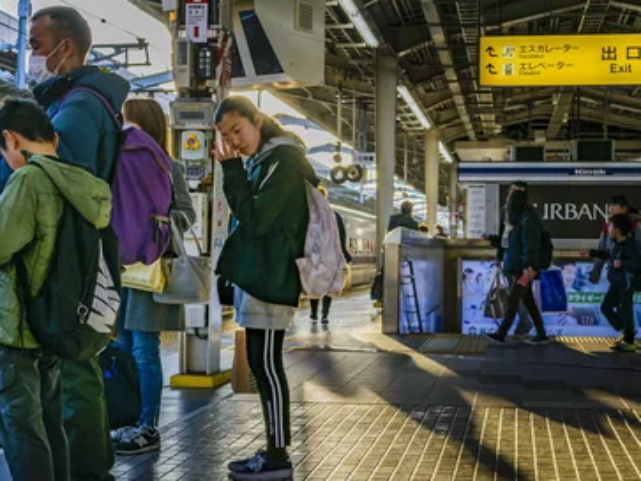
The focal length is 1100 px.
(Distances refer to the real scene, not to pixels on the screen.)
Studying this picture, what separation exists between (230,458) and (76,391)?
53.6 inches

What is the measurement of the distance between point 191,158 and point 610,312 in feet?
18.5

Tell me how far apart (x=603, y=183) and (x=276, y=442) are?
13.0 m

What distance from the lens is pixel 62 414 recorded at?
4.33 metres

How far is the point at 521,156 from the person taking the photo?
20.5m

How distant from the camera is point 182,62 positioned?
26.3 feet

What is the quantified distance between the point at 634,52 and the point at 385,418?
9.05 meters

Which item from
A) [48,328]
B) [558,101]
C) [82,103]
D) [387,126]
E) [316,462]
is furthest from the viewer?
[558,101]

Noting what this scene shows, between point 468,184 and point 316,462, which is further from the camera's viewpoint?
point 468,184

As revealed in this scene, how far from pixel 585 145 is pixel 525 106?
1687 centimetres

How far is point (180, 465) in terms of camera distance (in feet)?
17.9

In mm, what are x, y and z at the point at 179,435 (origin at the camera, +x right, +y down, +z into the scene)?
(-806, 1114, 6291)

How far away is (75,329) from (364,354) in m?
7.05

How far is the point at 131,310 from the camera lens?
238 inches

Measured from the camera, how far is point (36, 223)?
3766 millimetres

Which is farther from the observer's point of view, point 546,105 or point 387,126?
point 546,105

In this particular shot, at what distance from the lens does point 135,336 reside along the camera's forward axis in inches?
242

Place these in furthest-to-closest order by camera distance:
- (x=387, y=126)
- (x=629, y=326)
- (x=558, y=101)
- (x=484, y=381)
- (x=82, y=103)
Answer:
(x=558, y=101), (x=387, y=126), (x=629, y=326), (x=484, y=381), (x=82, y=103)

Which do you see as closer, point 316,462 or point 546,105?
point 316,462

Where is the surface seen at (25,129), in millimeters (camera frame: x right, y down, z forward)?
(-1043, -390, 3914)

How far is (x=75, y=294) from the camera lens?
382 cm

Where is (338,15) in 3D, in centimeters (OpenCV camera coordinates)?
(33, -424, 2074)

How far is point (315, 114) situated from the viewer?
32218 mm
